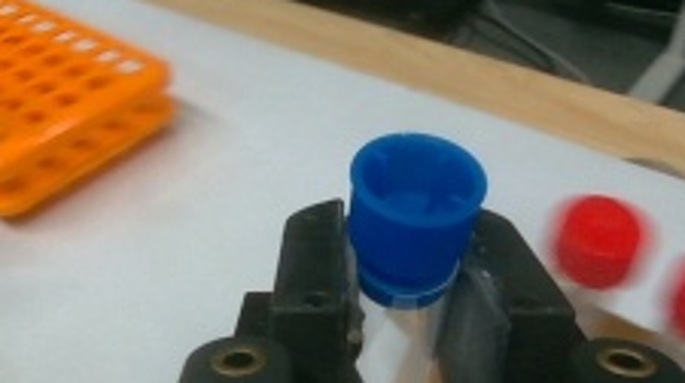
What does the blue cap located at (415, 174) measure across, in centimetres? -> 1.5 cm.
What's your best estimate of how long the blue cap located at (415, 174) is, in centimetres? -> 2.2 cm.
